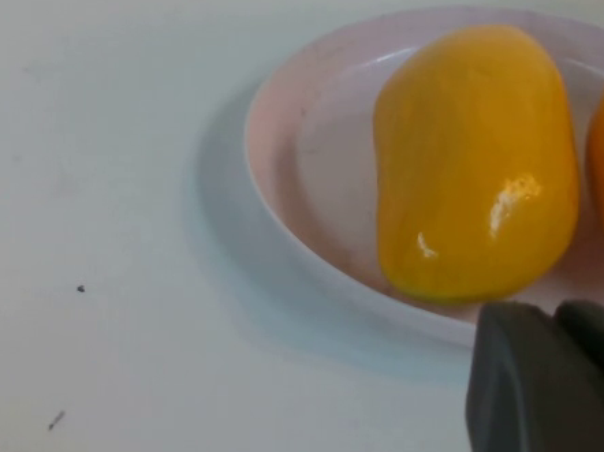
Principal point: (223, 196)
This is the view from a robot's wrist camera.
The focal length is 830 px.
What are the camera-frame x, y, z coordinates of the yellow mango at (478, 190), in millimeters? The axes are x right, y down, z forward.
(74, -2, 242)
